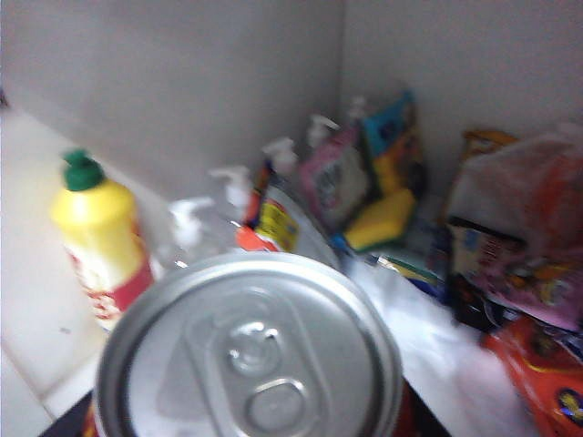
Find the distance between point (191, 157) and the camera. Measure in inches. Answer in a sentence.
The distance from the camera to point (191, 157) is 14.2 in.

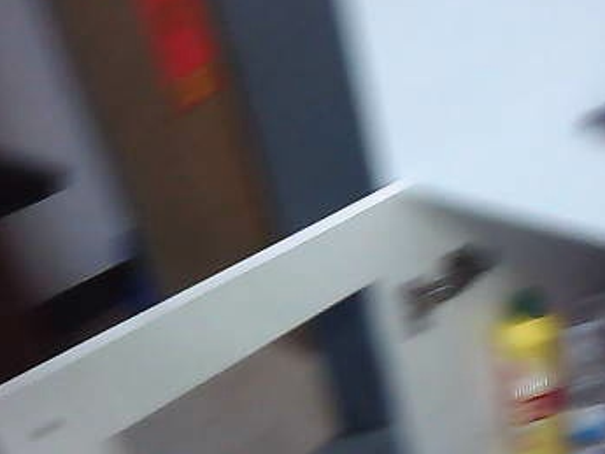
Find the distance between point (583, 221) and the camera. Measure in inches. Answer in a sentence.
The distance from the camera to point (583, 221) is 22.0 in.

